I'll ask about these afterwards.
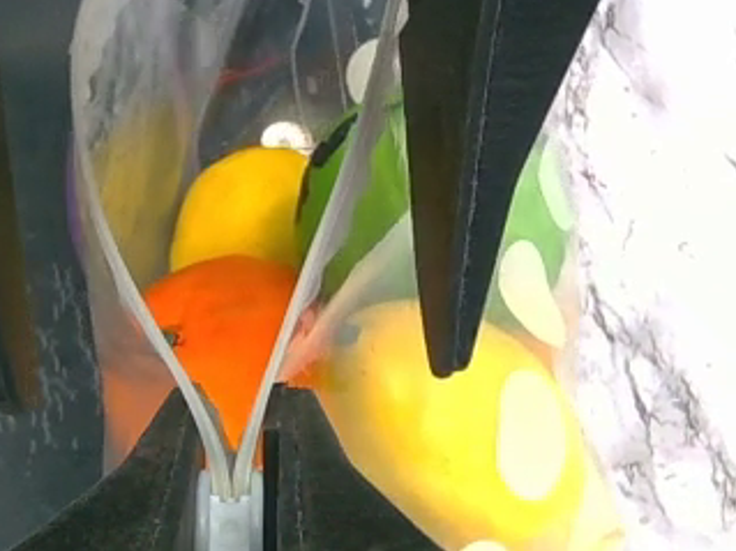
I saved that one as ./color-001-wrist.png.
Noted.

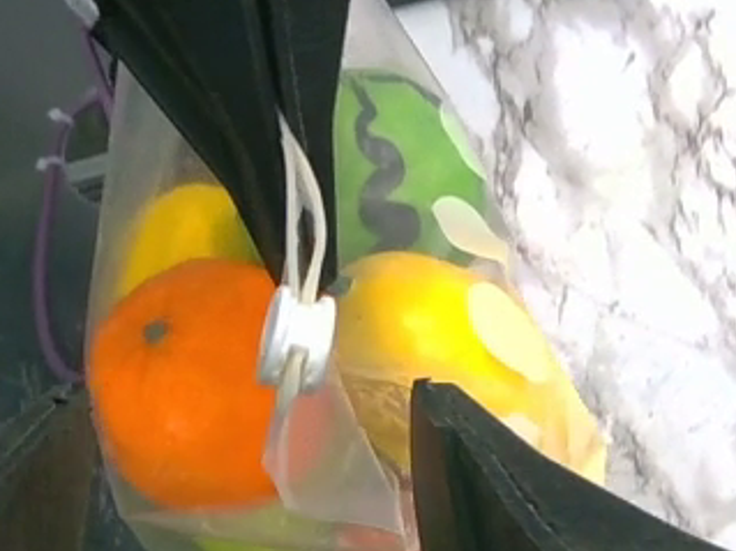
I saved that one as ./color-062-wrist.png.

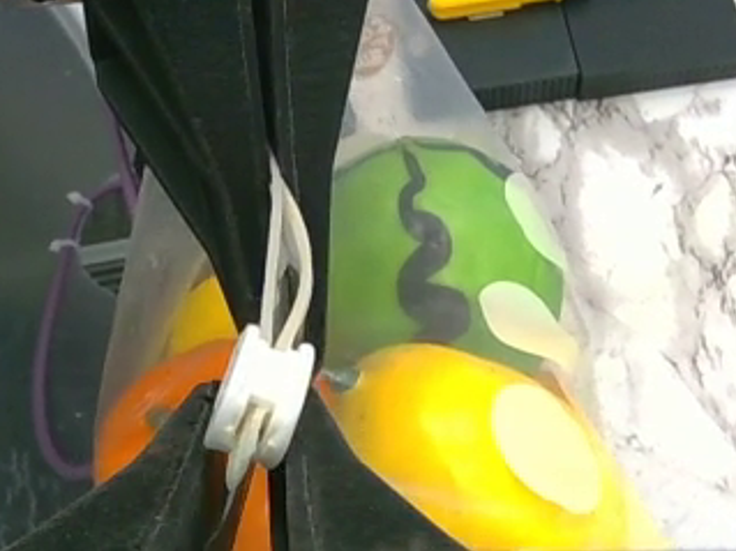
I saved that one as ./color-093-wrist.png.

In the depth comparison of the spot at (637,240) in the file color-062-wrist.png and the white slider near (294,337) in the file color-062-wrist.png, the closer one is the white slider near (294,337) in the file color-062-wrist.png.
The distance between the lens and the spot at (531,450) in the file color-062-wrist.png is 10.9 centimeters.
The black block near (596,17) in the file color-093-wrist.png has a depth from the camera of 57.3 centimeters.
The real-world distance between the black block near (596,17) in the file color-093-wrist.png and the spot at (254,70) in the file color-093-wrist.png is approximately 47.6 centimeters.
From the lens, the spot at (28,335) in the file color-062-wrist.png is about 53.1 centimeters away.
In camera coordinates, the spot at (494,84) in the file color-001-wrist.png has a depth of 12.1 centimeters.
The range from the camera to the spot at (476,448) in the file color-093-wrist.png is 18.6 centimeters.
